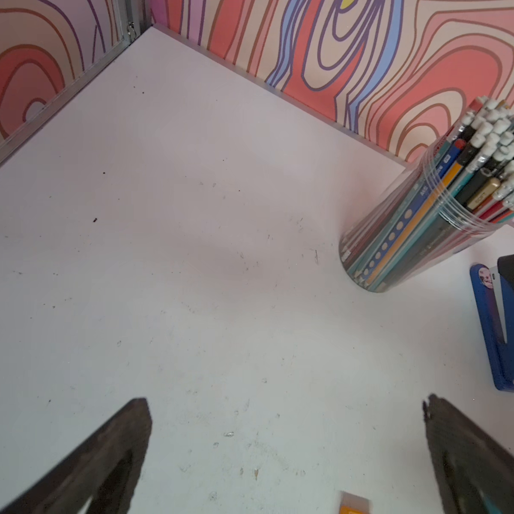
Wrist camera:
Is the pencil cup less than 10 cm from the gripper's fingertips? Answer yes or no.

No.

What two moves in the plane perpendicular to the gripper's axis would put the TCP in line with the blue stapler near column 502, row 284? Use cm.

right: 26.9, down: 10.5

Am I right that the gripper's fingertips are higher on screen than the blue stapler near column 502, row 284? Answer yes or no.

No.

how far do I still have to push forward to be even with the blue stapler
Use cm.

23.9

